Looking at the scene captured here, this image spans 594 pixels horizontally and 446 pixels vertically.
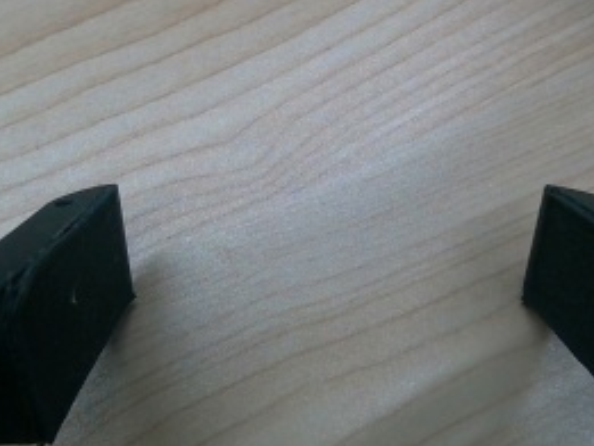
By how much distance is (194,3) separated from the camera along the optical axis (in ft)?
0.49

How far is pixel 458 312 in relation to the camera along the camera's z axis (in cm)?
12.1

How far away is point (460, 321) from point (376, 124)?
0.190ft

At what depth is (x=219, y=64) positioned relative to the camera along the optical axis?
144 millimetres

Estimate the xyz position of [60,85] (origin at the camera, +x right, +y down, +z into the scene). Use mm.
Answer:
(-67, -39, 140)

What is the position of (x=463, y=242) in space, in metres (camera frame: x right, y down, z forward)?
(0.043, 0.005, 0.127)

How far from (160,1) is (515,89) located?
0.11 meters

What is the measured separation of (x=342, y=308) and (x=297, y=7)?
3.60 inches

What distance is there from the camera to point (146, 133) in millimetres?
136

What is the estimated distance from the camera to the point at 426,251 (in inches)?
4.96

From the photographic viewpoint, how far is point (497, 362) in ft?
0.38

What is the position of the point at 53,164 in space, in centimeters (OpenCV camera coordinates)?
(-6.5, -1.5, 13.2)

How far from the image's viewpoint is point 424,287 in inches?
4.84

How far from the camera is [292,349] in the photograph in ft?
0.38

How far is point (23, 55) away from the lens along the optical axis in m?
0.14

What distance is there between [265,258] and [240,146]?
0.03 m

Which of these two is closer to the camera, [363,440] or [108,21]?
[363,440]

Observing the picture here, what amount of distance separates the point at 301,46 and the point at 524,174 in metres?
0.07

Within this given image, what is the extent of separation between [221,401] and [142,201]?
55mm

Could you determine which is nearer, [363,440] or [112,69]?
[363,440]
